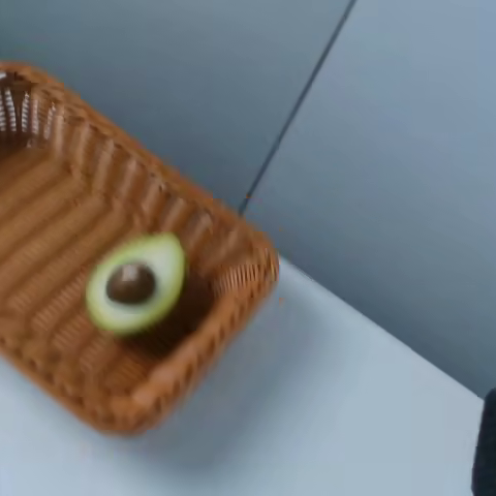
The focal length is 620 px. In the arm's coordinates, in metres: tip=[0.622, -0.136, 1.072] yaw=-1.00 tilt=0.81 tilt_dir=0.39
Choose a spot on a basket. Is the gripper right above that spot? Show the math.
Basket: at (11, 185)
Where the gripper would land: (122, 491)
Error right in the picture ≈ -0.106 m
Error up in the picture ≈ 0.239 m
Picture right, in the arm's axes = (cos(yaw), sin(yaw)) = (cos(-1.00), sin(-1.00)) = (0.540, -0.841)
Picture up, in the arm's axes = (-sin(yaw), cos(yaw)) = (0.841, 0.540)
Move = error right · picture right + error up · picture up = -0.106 · (0.540, -0.841) + 0.239 · (0.841, 0.540) = (0.144, 0.218) m
Goal = tip + move = (0.622, -0.136) + (0.144, 0.218) = (0.766, 0.082) m
Length of the move = √(0.144² + 0.218²) = 0.261 m
Lined up (within 0.02 m)? 0.261 ≥ 0.02, so no
